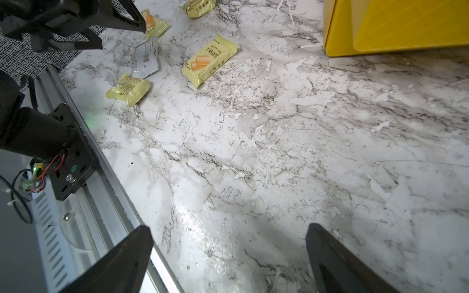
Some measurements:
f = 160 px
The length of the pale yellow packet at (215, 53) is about 8.5 centimetres.
